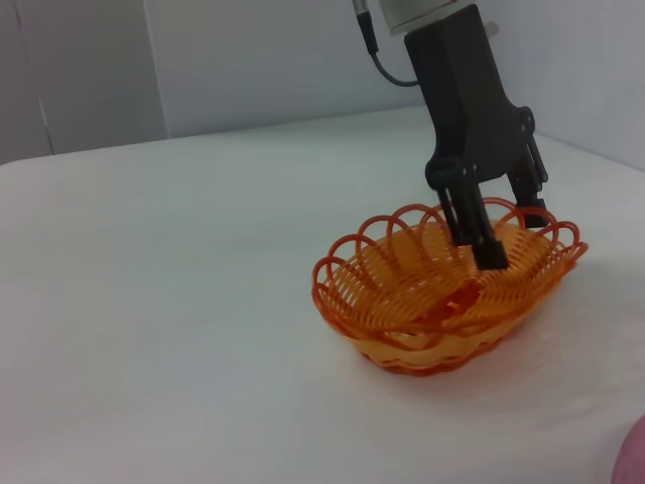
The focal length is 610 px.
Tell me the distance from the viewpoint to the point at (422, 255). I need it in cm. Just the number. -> 40.7
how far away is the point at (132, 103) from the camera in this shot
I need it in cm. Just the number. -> 107.5
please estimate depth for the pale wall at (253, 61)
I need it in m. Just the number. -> 0.796
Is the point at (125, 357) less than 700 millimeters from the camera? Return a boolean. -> True
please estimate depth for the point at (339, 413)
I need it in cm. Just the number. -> 29.6
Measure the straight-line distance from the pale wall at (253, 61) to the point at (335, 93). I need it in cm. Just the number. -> 12.1
